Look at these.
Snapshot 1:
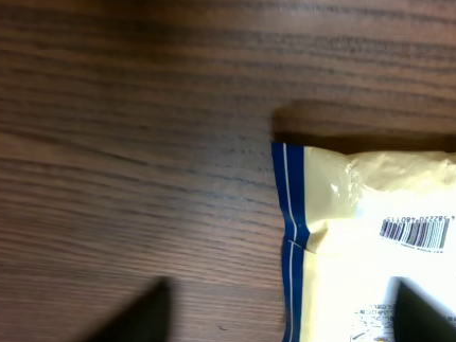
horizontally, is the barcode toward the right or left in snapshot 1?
Right

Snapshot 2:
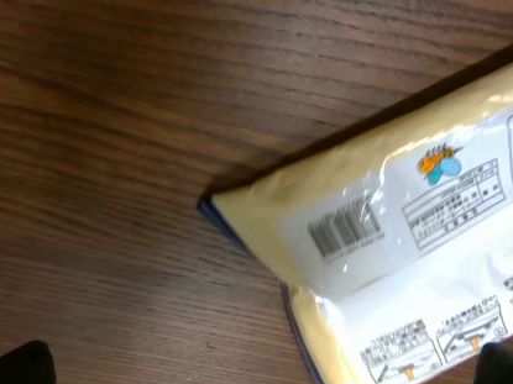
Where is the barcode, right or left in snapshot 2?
Right

